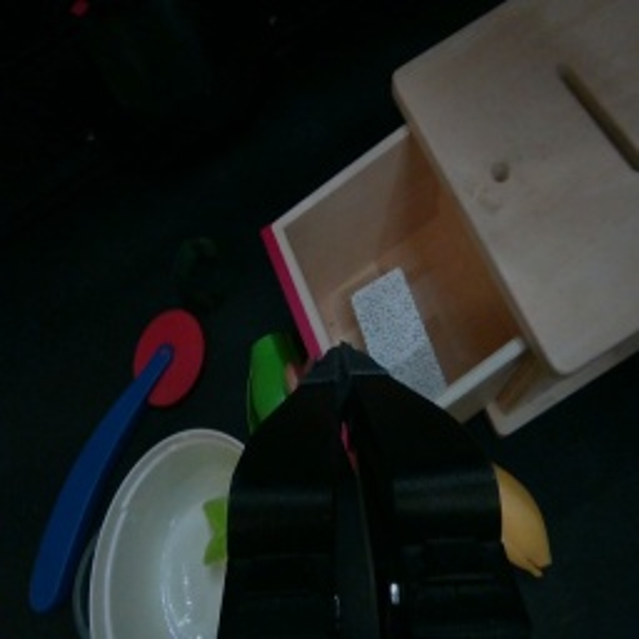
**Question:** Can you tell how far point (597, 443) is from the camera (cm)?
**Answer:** About 26.0 cm

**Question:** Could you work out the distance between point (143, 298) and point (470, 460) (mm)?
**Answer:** About 353 mm

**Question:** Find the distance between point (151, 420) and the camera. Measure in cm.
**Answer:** About 32.6 cm

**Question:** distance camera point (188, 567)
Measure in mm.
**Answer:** About 276 mm

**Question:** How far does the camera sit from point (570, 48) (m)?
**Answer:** About 0.214 m

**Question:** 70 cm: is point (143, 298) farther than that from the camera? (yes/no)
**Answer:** No

